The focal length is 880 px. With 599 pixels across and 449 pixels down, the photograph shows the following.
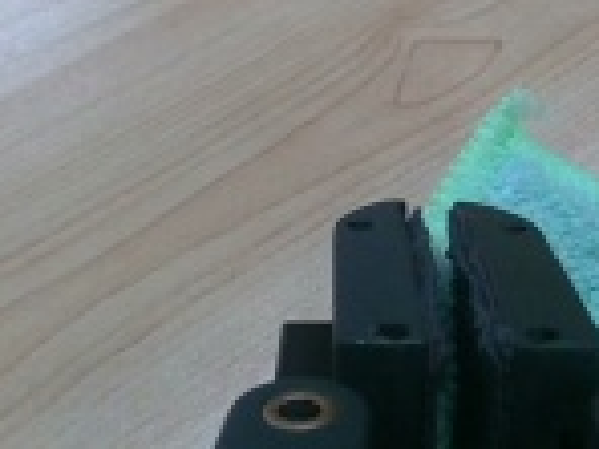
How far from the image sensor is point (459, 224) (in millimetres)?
124

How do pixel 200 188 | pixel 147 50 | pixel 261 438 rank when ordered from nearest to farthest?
pixel 261 438, pixel 200 188, pixel 147 50

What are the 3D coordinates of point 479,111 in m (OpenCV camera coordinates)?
(0.039, -0.024, 0.188)

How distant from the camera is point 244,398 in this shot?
0.081 meters

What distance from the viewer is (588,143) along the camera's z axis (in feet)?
0.603

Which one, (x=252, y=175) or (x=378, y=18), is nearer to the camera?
(x=252, y=175)

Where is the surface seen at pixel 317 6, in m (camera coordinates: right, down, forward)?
(0.005, -0.049, 0.205)

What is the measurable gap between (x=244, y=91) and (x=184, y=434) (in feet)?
0.253

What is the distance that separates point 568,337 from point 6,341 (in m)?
0.108

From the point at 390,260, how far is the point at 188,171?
0.262 feet

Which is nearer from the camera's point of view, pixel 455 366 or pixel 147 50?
pixel 455 366

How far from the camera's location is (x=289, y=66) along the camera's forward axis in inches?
7.68

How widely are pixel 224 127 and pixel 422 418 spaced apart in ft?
0.361

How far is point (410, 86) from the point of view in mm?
192

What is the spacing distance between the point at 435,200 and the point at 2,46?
99 mm

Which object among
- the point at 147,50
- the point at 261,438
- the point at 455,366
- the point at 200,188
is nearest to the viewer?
the point at 261,438

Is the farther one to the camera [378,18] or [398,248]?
[378,18]

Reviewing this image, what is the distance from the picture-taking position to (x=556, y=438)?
0.083 m

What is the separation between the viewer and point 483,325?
0.090 meters

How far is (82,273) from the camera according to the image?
16.7cm

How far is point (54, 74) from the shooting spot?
0.193 meters

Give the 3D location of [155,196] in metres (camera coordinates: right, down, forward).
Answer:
(-0.028, -0.005, 0.176)
